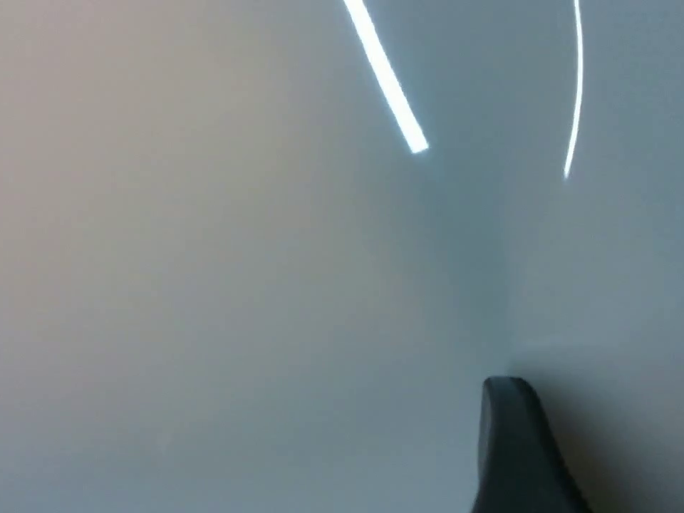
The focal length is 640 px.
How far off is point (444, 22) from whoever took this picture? 10.7 cm
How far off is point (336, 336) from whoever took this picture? 12.8 cm
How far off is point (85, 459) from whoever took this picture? 16.5 cm
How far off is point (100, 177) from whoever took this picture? 14.2 cm
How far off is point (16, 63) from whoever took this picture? 14.1 cm
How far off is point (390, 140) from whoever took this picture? 11.4 cm
